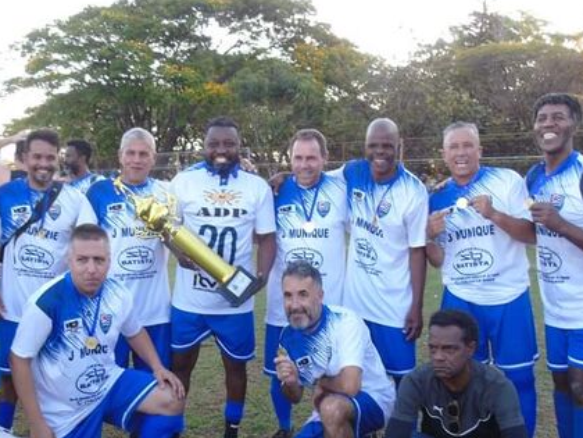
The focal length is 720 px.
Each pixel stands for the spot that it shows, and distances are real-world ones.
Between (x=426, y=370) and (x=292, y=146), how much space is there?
78.4 inches

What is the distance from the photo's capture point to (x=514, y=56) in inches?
1134

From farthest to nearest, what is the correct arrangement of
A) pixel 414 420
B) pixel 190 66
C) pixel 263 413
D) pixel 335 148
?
pixel 190 66, pixel 335 148, pixel 263 413, pixel 414 420

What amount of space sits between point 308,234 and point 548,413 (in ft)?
8.61

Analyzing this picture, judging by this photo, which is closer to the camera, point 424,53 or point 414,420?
point 414,420

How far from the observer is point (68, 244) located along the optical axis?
470cm

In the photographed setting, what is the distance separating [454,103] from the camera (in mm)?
25749

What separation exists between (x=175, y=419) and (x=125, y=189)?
1.63 meters

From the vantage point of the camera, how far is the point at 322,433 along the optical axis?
412 centimetres

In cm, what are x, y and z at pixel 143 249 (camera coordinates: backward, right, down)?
(-483, -100, 21)

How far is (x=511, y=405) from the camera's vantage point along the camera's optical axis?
3.53m

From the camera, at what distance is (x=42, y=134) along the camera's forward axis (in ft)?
15.4

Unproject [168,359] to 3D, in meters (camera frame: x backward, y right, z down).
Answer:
(-4.93, -0.86, 0.98)

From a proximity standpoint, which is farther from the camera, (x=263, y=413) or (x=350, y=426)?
(x=263, y=413)

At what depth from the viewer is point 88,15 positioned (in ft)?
99.4

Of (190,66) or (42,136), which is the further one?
(190,66)

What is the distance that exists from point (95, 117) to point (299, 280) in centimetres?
2847

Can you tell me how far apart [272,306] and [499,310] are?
151 centimetres

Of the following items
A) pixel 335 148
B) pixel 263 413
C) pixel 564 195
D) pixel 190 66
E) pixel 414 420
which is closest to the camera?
pixel 414 420

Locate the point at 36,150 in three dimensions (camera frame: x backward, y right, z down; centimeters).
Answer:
(-462, -165, -44)

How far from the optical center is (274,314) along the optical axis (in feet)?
16.3

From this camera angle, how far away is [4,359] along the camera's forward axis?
4.73 m

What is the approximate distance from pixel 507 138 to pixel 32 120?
21.1m
